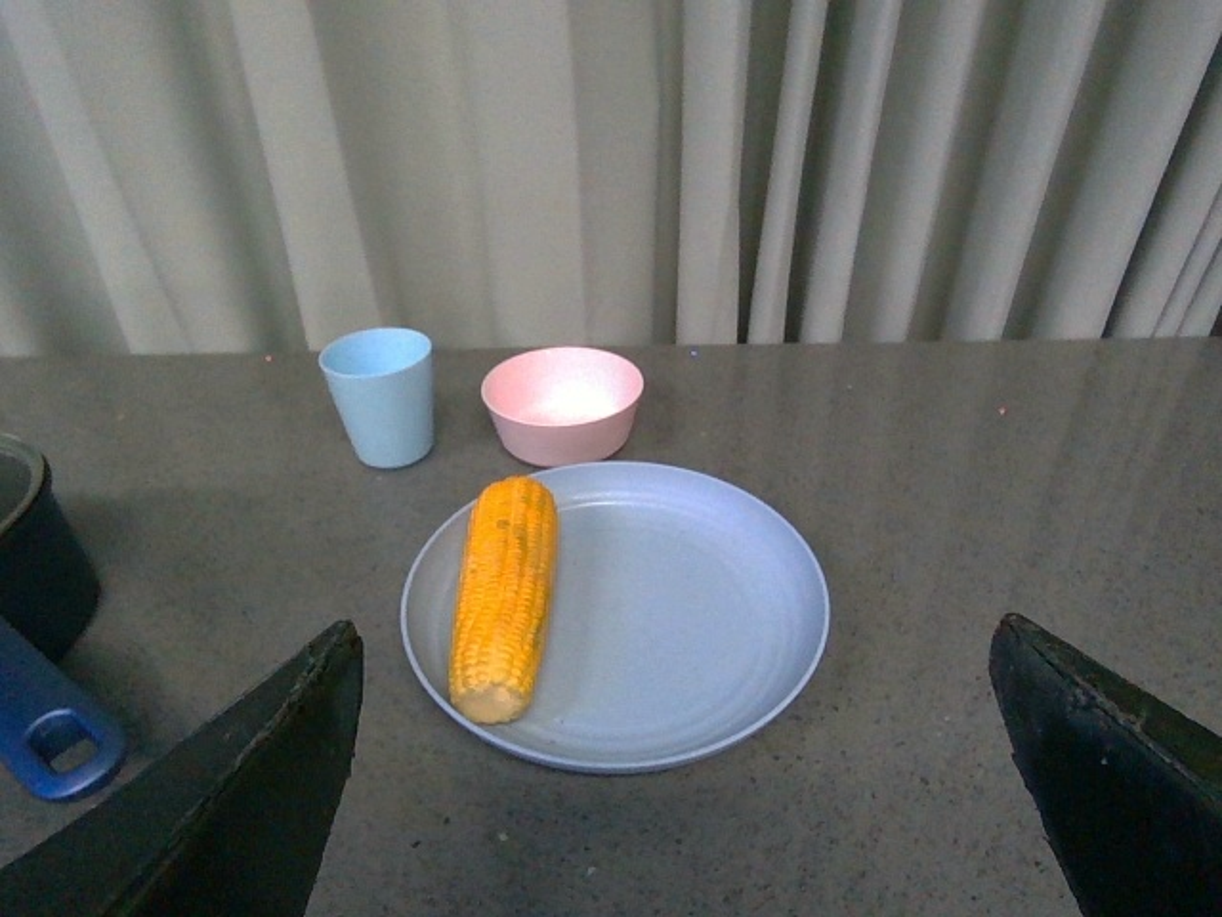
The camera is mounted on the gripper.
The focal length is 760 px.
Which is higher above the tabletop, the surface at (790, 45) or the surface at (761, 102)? surface at (790, 45)
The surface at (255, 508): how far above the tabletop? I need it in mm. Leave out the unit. 0
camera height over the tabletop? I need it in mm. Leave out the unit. 305
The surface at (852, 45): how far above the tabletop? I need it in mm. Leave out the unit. 254
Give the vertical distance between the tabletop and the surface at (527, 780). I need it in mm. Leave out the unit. 0
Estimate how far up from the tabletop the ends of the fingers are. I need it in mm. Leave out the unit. 231
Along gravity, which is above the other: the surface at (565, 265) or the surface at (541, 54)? surface at (541, 54)
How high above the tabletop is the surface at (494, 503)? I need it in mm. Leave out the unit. 48
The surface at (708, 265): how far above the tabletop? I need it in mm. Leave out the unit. 82
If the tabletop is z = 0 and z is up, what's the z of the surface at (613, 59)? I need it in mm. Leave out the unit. 244
